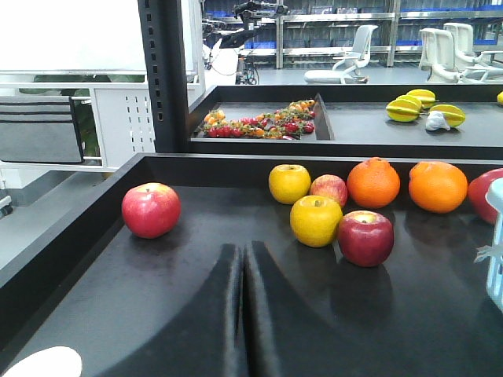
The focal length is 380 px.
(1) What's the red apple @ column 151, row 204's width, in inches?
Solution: 3.7 inches.
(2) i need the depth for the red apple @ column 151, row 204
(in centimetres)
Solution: 62.1 centimetres.
